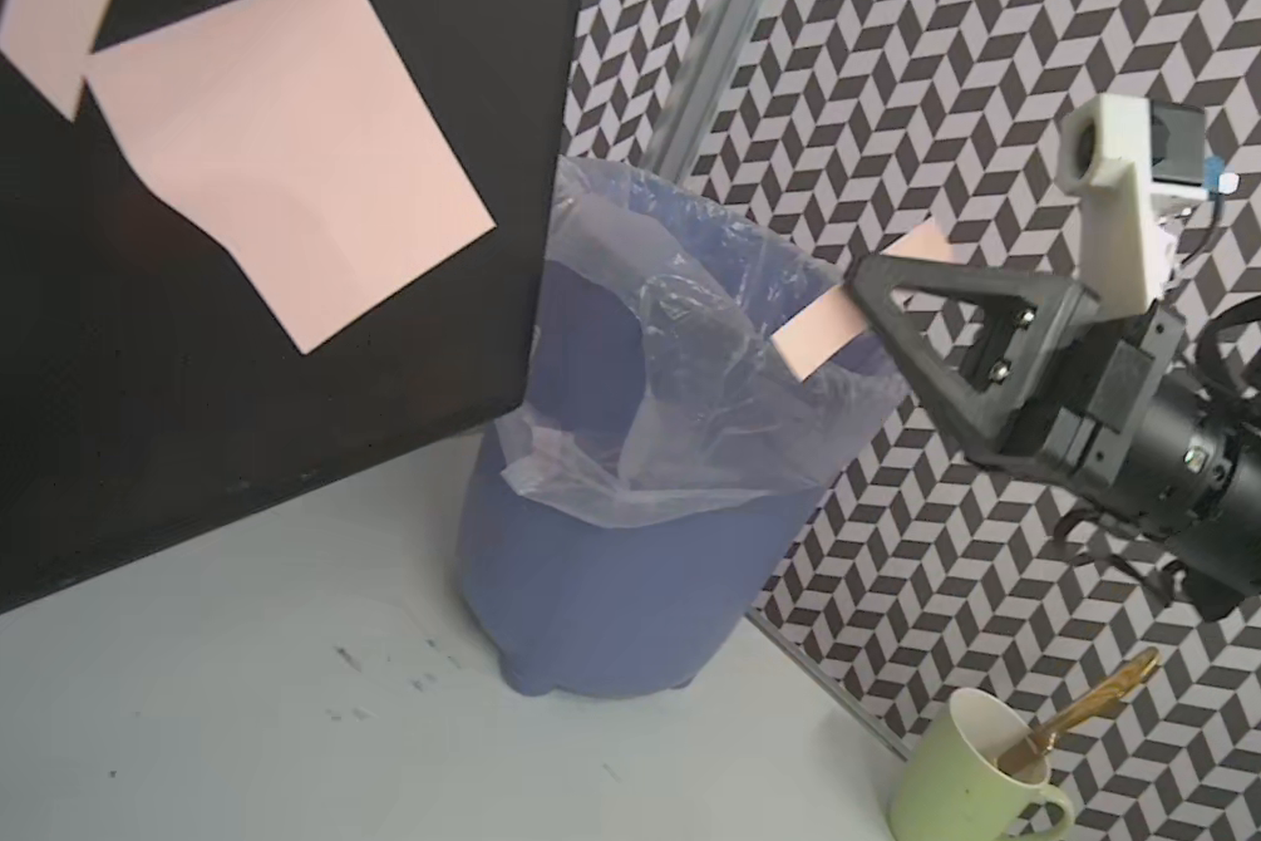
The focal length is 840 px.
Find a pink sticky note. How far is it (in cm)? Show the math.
Pixel: (269, 116)
Edges: (181, 213), (416, 89)
Apparent span = sqrt((416 - 181)^2 + (213 - 89)^2) = 266 px
Real span: about 6.9 cm
Distance from the camera = focal length * real span / apparent span = 840 * 6.9 / 266 = 21.8 cm
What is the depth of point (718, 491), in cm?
46.2
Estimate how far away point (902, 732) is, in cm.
77.8
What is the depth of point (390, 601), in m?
0.55
